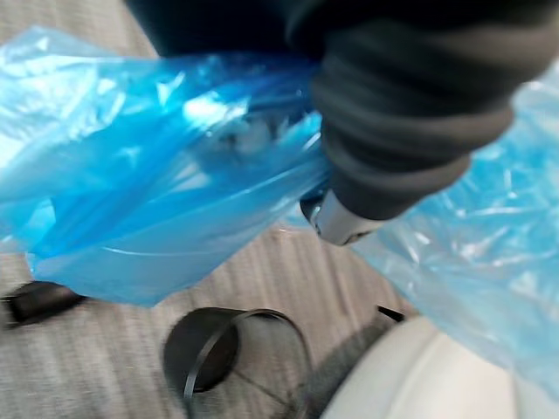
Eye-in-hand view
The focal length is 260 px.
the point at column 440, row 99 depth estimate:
0.061 m
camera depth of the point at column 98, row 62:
0.092 m
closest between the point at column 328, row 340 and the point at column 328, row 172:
The point at column 328, row 172
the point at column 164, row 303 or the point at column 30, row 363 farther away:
The point at column 164, row 303
